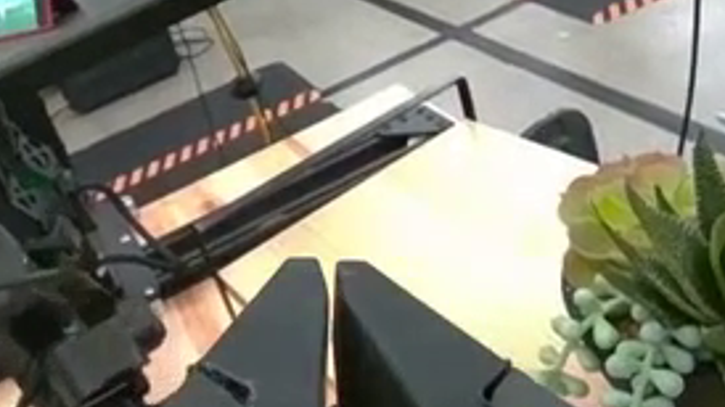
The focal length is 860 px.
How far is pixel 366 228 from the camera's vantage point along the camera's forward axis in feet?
1.681

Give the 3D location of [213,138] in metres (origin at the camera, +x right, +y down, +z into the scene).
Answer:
(-0.518, -0.222, 2.874)

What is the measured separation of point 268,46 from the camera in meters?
3.480

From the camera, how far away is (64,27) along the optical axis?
3.557 feet

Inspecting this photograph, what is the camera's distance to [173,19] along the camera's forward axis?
3.709 feet

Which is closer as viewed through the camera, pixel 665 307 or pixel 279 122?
pixel 665 307

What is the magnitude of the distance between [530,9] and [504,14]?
0.092m

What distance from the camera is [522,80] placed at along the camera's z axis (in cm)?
270.1

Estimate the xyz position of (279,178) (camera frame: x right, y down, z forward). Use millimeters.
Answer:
(-86, -26, 847)

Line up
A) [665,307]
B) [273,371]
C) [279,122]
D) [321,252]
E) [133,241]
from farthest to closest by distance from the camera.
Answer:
[279,122], [133,241], [321,252], [665,307], [273,371]

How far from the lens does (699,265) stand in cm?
28.0

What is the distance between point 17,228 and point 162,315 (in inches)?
11.19

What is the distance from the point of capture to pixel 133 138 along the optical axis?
3.047 m

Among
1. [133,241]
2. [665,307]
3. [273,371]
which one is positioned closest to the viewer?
[273,371]

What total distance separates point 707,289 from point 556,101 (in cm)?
233.1

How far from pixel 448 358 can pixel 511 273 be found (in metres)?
0.377

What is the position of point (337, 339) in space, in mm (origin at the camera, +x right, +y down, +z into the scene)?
(-3, 14, 92)

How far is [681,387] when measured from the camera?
0.284 meters

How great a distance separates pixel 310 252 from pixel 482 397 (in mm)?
439

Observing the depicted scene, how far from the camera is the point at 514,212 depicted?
49.1 centimetres

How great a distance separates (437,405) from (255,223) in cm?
74.4

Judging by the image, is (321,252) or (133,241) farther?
(133,241)
